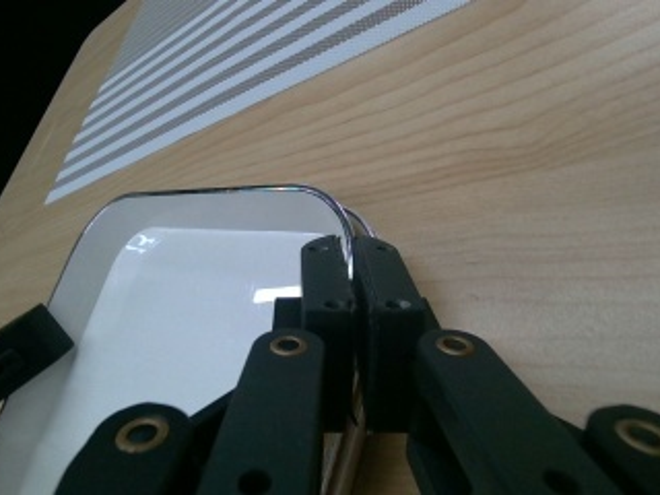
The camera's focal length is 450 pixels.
Query: Taking the surface at <151, 126> as the reference, how far behind it is the surface at <95, 151> in depth (mm)?
Result: 56
Query: What is the true 3D distance from the surface at <95, 151> to the table at <574, 207> (mm)?
Result: 381
Query: Figure out whether the surface at <378, 42> or the table at <574, 207> is nearer the camera.
Result: table at <574, 207>
